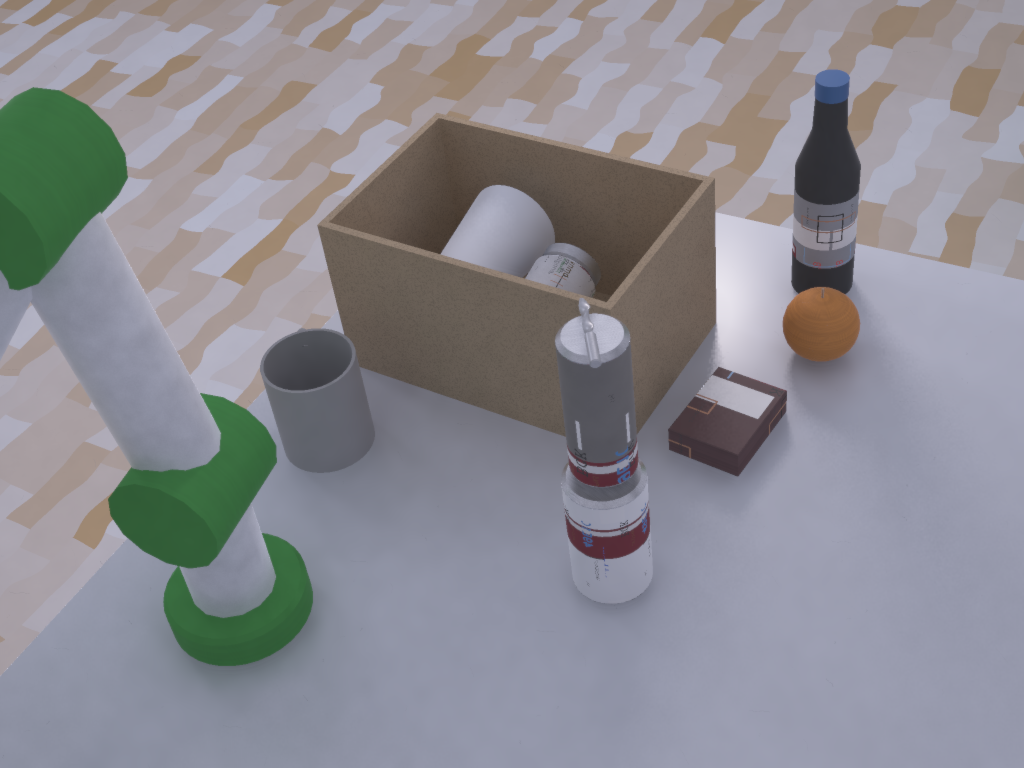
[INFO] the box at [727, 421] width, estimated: 2.9 inches
